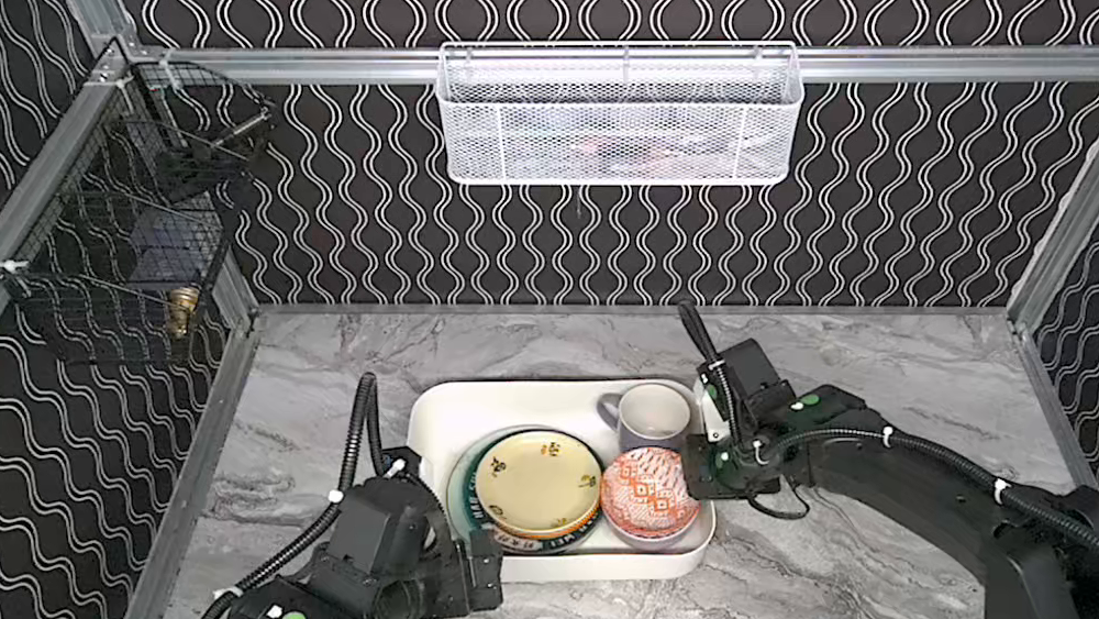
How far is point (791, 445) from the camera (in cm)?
66.4
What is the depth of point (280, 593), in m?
0.541
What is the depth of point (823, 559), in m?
0.978
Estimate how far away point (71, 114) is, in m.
0.857
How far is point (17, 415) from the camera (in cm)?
78.7
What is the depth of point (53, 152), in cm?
81.6
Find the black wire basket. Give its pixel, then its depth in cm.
(119, 260), 95.6 cm
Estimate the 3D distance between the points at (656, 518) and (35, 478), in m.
0.646
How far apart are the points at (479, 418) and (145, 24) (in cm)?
59.4
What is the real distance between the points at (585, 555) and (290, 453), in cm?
41.7
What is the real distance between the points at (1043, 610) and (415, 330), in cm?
91.1
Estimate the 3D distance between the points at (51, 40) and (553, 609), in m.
0.793
